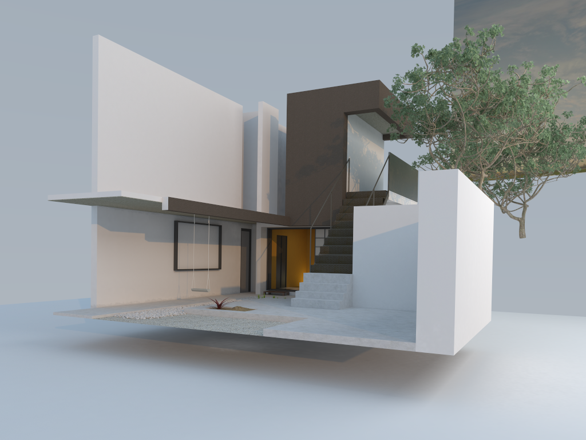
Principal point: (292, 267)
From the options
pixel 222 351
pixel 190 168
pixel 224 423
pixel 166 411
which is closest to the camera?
pixel 224 423

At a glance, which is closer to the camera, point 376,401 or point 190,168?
point 376,401

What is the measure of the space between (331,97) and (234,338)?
279 inches

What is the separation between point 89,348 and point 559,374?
27.9 feet

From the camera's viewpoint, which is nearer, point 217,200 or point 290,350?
point 290,350

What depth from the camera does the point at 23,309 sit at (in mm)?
16524

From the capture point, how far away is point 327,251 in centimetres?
1233

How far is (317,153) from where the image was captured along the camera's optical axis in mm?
13996

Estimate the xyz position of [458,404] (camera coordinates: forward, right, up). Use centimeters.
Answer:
(650, 212, -175)

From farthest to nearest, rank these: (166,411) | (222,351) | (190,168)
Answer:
(190,168) > (222,351) > (166,411)

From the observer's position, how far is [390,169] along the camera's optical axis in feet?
44.7

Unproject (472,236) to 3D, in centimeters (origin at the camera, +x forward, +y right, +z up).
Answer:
(764, 272, 47)

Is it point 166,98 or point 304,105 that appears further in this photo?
point 304,105

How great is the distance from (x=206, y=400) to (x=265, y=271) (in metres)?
9.22

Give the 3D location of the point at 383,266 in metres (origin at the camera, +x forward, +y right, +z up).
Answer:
(10.97, 1.97, 0.04)

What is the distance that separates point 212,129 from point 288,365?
325 inches

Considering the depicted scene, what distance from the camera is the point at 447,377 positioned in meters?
7.93

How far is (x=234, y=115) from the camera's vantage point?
1530cm

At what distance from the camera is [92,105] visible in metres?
10.8

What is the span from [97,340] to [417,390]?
7029 millimetres

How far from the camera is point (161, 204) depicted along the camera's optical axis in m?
10.4

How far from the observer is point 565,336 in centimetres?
1254

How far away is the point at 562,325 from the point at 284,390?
11.0 m
